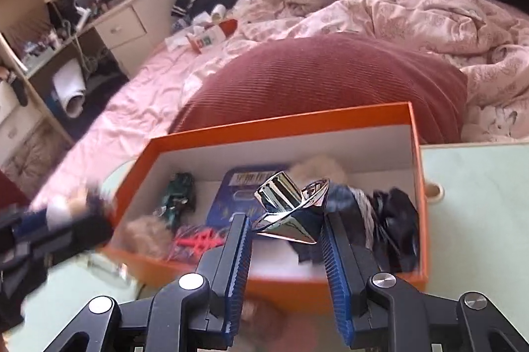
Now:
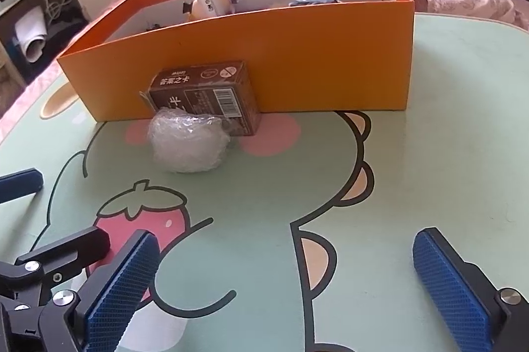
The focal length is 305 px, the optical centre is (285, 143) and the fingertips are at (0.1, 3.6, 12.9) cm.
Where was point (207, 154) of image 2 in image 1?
out of view
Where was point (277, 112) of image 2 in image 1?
[300, 314]
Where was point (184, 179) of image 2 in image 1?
out of view
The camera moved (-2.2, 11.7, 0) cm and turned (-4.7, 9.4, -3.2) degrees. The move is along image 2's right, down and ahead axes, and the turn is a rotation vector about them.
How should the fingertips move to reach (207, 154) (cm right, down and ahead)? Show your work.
Match in image 1: out of view, so can't triangulate
Depth by eye ≈ 14.5 cm
Right of the camera = (x - centre x) · depth / focal length = (207 - 285) · 14.5 / 305 = -3.7 cm
Down from the camera = (y - centre y) · depth / focal length = (154 - 143) · 14.5 / 305 = 0.5 cm
Offset = (right, down, depth) - fingertips = (-3.7, 0.5, 14.5) - (0.1, 3.6, 12.9) = (-3.8, -3.1, 1.6) cm
Between the fingers? no
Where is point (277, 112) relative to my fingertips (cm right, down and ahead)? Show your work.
Match in image 1: (300, 314)
Lens distortion: too large to triangulate
Depth by eye ≈ 18.4 cm
Right of the camera = (x - centre x) · depth / focal length = (277 - 285) · 18.4 / 305 = -0.5 cm
Down from the camera = (y - centre y) · depth / focal length = (112 - 143) · 18.4 / 305 = -1.9 cm
Offset = (right, down, depth) - fingertips = (-0.5, -1.9, 18.4) - (0.1, 3.6, 12.9) = (-0.6, -5.5, 5.5) cm
Between the fingers? no
